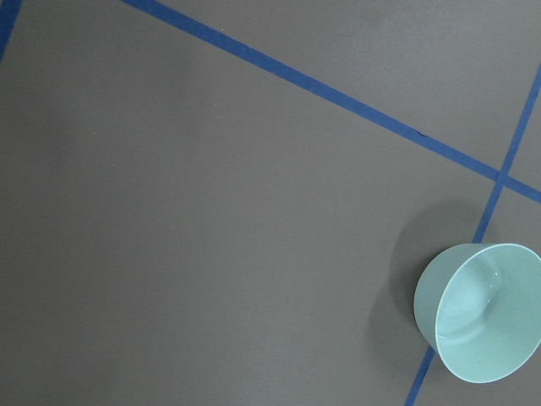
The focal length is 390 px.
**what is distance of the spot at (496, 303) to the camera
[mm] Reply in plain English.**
The range from the camera to the spot at (496, 303) is 364 mm.

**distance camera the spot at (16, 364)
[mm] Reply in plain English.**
Seen from the camera, the spot at (16, 364) lies at a depth of 268 mm.

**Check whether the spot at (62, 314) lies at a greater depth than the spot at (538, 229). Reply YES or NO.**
NO

